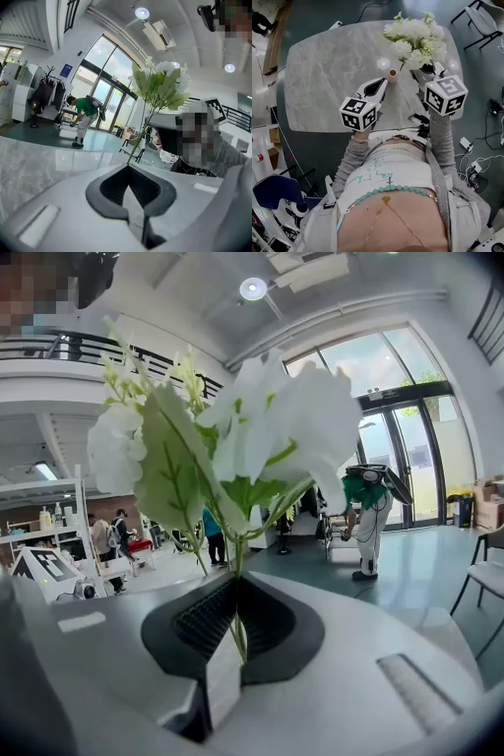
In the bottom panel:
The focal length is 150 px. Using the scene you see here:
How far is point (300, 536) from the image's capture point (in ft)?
10.328

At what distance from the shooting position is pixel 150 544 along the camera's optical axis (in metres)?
3.136

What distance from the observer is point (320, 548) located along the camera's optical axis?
2.482 meters

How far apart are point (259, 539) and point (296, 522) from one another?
0.827 metres

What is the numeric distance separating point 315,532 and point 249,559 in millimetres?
1356

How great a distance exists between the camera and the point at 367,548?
4.465 ft

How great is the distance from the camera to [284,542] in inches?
107.89

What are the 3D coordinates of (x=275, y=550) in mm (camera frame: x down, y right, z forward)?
(911, 475, 2839)

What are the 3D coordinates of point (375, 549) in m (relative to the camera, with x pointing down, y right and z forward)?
(0.481, 1.307, 1.311)

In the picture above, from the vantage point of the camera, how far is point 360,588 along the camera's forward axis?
4.183ft

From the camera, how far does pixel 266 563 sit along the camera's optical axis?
2.387m

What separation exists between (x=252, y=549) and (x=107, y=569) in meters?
2.766

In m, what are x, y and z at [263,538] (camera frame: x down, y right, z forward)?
(0.715, 0.235, 3.016)

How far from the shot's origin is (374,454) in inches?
92.51

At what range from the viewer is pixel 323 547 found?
8.212ft
